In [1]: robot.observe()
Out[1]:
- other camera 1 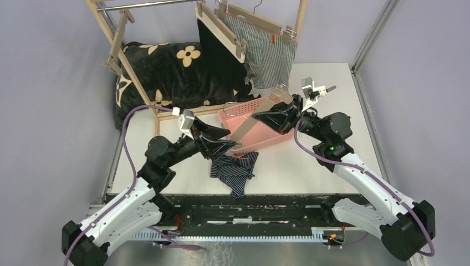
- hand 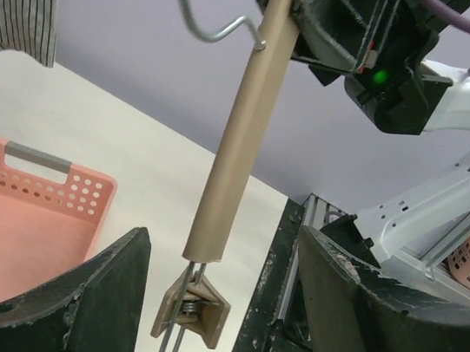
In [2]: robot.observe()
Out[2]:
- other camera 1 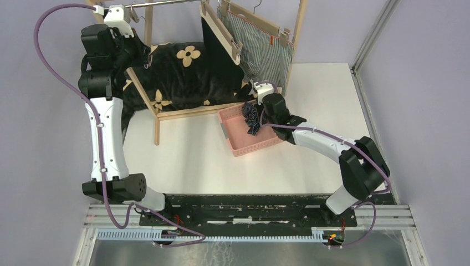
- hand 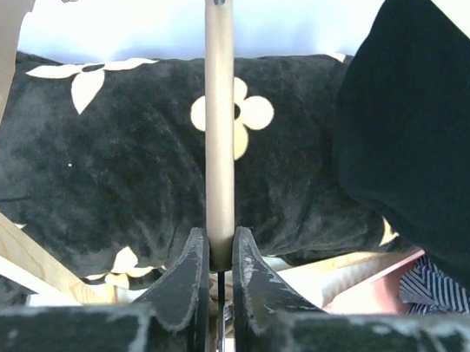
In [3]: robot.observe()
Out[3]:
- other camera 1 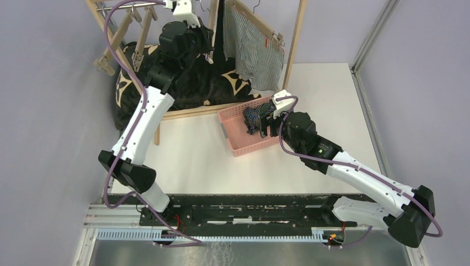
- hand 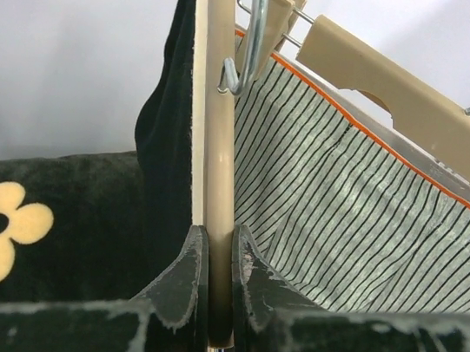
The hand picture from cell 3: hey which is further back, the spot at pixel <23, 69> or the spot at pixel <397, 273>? The spot at pixel <23, 69>
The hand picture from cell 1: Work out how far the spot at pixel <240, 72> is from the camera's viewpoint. Approx. 79 centimeters
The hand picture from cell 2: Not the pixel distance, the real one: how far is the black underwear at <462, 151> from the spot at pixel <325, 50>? Approx. 37 centimeters
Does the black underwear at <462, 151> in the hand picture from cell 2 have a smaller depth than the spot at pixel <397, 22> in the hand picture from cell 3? Yes
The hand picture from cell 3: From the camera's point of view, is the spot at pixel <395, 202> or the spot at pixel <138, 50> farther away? The spot at pixel <138, 50>
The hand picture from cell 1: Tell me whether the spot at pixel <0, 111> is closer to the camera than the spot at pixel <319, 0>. No
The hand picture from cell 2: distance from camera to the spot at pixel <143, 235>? Approx. 43 centimeters
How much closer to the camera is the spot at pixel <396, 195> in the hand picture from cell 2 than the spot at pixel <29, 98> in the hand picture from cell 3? 10 centimeters
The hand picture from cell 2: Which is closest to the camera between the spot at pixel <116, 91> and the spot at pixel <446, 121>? The spot at pixel <446, 121>
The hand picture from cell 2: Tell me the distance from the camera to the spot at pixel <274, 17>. Approx. 54 centimeters
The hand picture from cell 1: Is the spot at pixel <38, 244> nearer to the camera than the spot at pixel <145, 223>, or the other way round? The spot at pixel <38, 244>
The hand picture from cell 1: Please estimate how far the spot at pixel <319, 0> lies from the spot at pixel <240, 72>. Approx. 63 centimeters
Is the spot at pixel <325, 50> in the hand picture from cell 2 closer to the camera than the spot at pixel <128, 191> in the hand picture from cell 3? No
